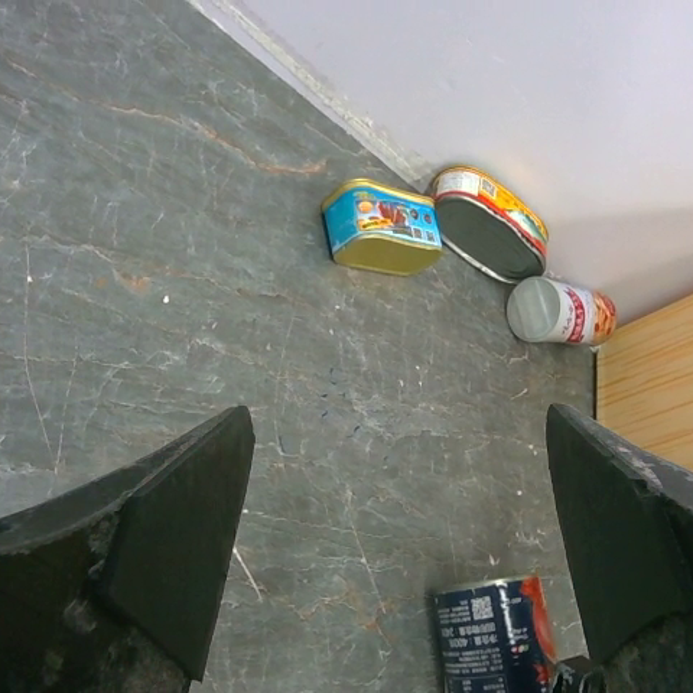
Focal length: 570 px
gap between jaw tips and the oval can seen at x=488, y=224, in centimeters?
42.3 cm
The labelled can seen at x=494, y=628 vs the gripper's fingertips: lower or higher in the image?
Lower
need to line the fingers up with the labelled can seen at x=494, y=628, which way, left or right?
Right
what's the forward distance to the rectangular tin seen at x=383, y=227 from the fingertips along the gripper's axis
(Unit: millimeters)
268 mm
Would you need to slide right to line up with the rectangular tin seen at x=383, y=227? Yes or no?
No
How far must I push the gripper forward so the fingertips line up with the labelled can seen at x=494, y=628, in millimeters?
6 mm
